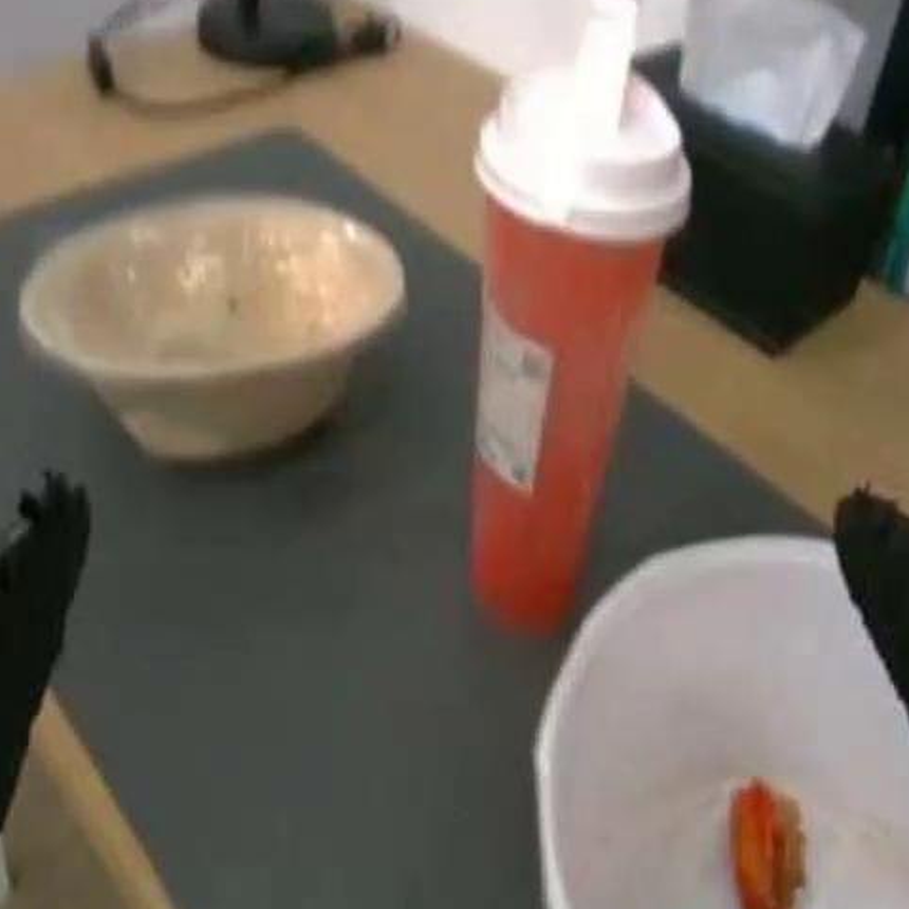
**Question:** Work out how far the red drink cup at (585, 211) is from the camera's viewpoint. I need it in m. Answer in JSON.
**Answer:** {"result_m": 0.351}

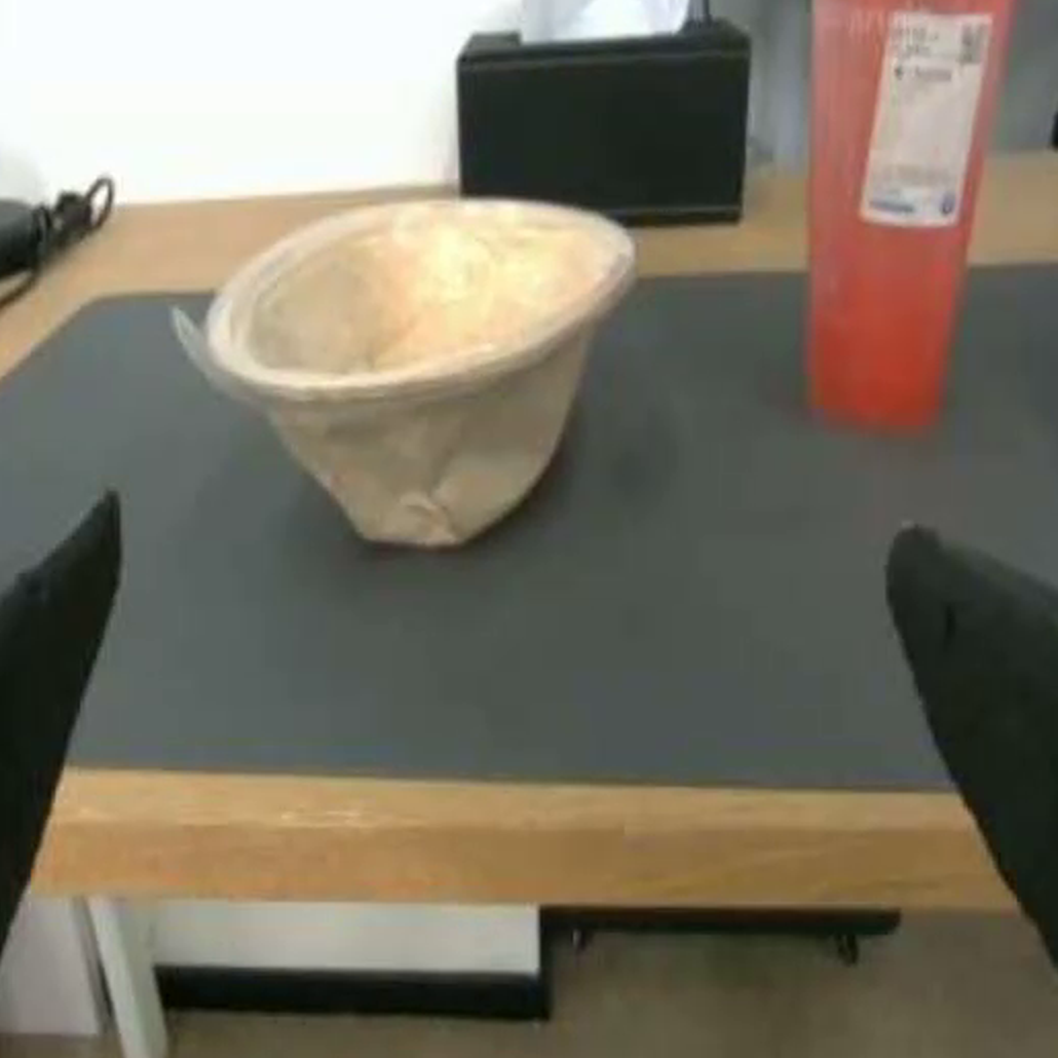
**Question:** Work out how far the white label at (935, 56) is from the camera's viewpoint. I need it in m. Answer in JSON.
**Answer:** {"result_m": 0.361}

